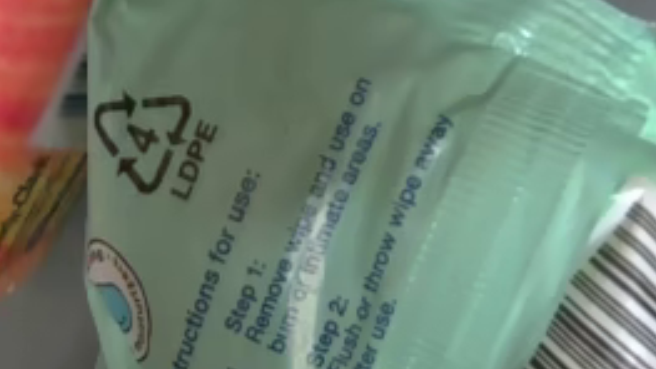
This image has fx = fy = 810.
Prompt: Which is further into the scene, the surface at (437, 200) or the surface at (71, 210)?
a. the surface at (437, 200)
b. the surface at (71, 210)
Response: b

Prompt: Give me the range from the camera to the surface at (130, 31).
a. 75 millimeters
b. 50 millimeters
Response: a

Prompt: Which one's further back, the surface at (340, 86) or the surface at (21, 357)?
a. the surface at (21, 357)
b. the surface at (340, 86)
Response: a

